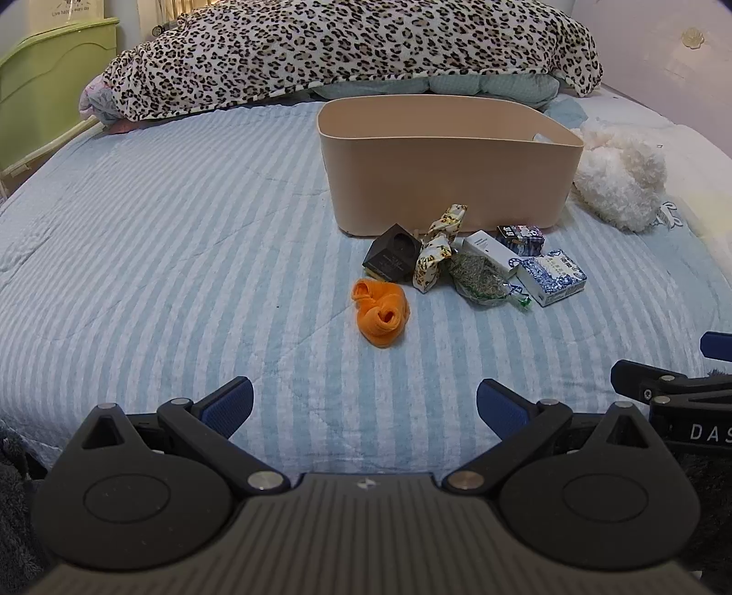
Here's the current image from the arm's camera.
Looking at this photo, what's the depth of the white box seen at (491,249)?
Close to 320 mm.

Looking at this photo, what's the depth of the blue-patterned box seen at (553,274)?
Close to 289 mm.

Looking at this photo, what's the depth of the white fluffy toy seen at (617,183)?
Close to 347 mm.

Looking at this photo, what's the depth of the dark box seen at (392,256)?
Close to 283 mm.

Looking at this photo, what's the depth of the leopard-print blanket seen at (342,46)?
Close to 640 mm.

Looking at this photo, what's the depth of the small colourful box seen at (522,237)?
Close to 323 mm.

